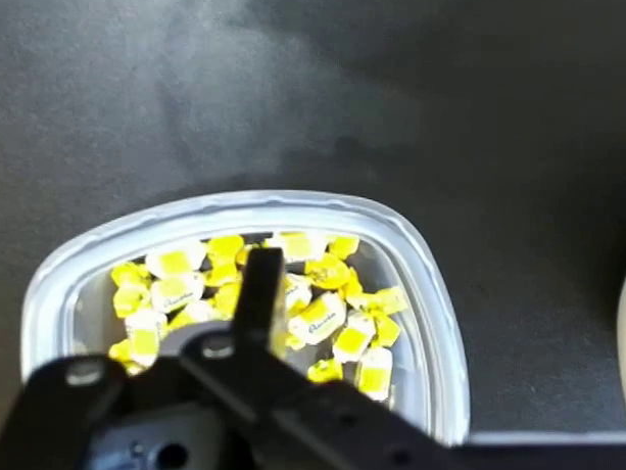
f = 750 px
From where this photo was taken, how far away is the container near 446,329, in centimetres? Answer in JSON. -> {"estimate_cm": 33.9}
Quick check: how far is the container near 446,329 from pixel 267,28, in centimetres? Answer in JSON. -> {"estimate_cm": 15.6}
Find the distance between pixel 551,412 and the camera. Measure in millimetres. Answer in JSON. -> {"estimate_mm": 359}
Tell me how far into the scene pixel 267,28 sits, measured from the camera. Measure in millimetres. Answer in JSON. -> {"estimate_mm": 323}
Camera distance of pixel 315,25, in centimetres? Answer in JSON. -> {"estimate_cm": 32.2}
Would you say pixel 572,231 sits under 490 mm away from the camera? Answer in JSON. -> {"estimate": true}
